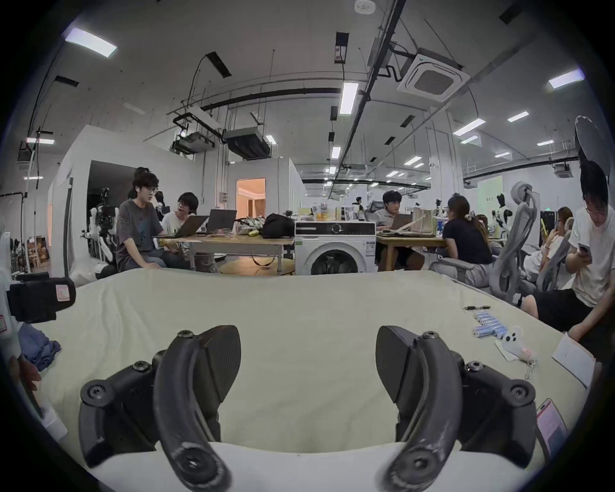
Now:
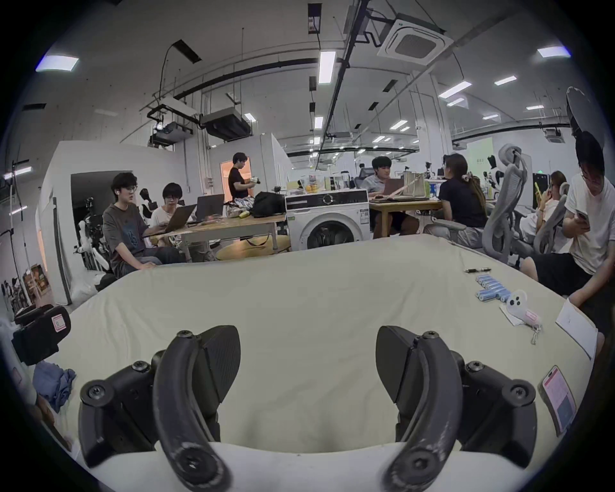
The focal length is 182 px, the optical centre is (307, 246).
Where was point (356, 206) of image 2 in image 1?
[363, 238]
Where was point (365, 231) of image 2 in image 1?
[370, 264]
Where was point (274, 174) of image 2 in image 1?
[287, 198]
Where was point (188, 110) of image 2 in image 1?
[213, 123]
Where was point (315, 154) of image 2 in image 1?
[329, 183]
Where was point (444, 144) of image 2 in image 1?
[455, 182]
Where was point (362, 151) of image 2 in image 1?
[375, 184]
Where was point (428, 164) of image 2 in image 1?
[438, 202]
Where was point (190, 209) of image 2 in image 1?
[201, 219]
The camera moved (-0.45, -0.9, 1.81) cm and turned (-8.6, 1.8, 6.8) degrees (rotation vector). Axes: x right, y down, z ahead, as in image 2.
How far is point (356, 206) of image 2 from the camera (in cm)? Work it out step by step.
In image 1: (363, 238)
Lens distortion: small
With the camera's turn undone = (363, 238) rotated by (8.6, -1.8, -6.8) degrees = (355, 204)
Shift in y = 204 - 206 = -2 px, too small to triangulate
Estimated depth ~ 122.2 cm
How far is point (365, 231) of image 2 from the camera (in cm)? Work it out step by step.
In image 1: (370, 264)
Lens distortion: small
With the camera's turn undone = (370, 264) rotated by (8.6, -1.8, -6.8) degrees = (364, 229)
Shift in y = 229 - 231 = -2 px, too small to triangulate
Estimated depth ~ 128.2 cm
